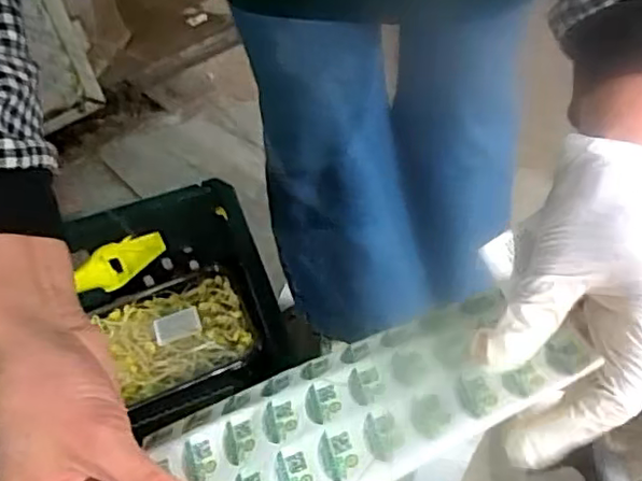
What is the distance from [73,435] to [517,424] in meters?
0.185

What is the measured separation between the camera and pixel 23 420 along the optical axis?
270mm

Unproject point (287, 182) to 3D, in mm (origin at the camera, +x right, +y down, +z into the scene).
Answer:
(-32, -57, 647)

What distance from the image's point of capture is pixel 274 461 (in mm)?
276

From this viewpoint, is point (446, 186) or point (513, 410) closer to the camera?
point (513, 410)

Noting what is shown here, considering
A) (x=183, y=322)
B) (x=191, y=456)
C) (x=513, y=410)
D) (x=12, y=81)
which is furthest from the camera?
(x=183, y=322)

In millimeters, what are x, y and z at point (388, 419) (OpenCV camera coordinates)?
(29, 76, 270)

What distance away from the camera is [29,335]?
0.281 m

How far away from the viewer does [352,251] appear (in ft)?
2.135

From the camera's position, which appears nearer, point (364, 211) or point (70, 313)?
point (70, 313)

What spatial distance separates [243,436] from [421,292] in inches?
16.33

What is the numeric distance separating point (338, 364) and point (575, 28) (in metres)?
0.202

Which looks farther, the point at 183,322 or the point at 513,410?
the point at 183,322

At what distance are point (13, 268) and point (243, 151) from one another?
3.671 feet

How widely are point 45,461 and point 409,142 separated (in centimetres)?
42.8

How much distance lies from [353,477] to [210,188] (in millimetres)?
373

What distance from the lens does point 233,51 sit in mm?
1553

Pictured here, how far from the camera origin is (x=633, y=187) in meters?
0.262

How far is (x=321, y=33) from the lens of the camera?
0.546 m

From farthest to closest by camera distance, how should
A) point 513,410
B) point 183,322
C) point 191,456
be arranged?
point 183,322 > point 191,456 > point 513,410

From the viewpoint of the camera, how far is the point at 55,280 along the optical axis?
31.8 cm

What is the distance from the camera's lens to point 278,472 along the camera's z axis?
0.272 m

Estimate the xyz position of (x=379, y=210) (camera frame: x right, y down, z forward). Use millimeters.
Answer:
(57, -29, 621)
